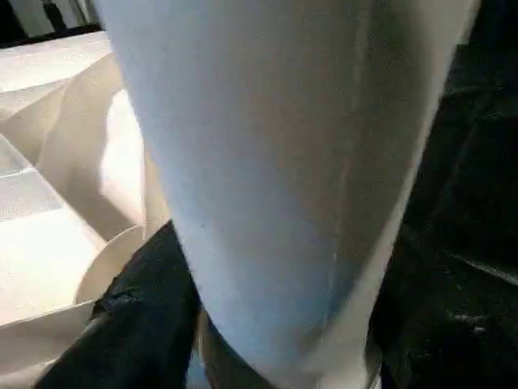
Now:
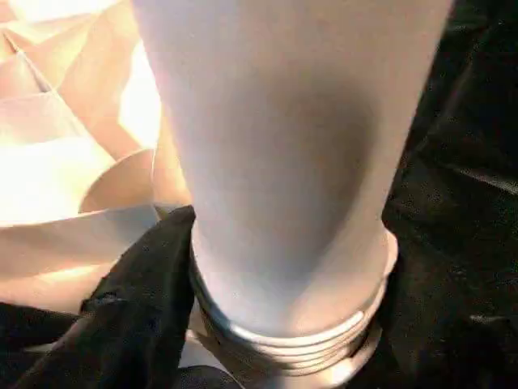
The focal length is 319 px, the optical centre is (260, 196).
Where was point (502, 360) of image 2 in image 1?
on the gripper
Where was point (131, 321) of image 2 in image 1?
on the gripper
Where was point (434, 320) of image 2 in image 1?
on the gripper
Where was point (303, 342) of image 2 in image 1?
out of view
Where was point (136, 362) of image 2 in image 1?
on the gripper
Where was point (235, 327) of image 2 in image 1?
out of view
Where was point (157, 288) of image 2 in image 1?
on the gripper
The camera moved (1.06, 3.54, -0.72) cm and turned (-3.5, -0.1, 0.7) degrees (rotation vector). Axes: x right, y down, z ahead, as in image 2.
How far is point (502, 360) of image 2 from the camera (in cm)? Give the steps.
In image 1: it moves with the camera, so can't triangulate
Depth ≈ 5.3 cm
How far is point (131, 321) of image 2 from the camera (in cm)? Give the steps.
In image 1: it moves with the camera, so can't triangulate
Depth ≈ 6.0 cm
